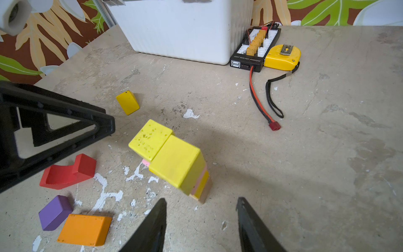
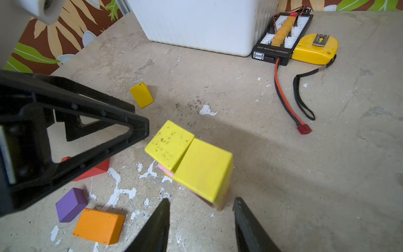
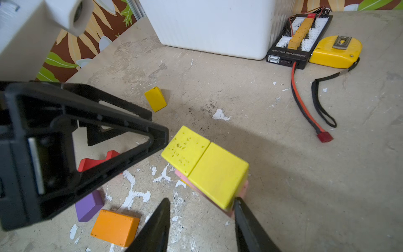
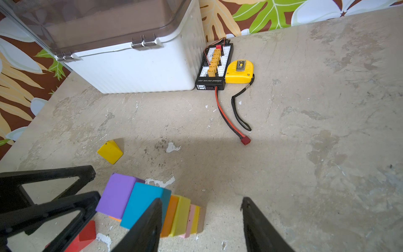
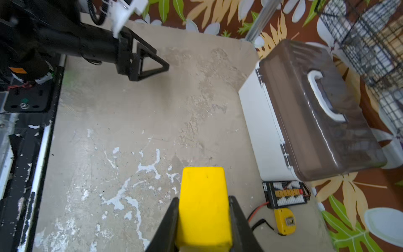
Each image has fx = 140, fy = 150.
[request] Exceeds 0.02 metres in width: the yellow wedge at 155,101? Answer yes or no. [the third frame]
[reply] yes
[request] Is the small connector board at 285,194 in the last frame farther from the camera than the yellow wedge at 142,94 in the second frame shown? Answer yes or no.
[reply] yes
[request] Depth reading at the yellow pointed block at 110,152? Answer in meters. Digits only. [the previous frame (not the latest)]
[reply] 0.30
